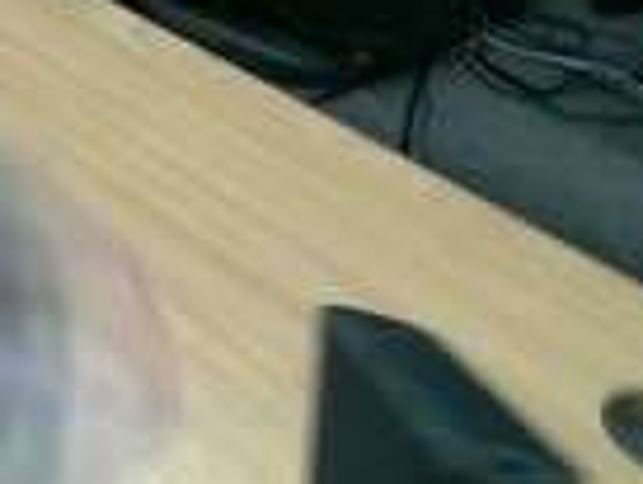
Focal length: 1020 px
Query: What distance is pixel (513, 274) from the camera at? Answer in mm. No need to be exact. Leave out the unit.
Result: 552
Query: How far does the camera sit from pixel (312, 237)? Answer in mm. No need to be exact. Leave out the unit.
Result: 545
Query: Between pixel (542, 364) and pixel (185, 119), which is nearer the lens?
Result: pixel (542, 364)
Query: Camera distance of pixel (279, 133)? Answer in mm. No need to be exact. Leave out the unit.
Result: 615
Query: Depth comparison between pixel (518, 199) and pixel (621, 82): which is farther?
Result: pixel (621, 82)
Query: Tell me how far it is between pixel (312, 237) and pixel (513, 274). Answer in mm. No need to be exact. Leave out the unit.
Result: 101
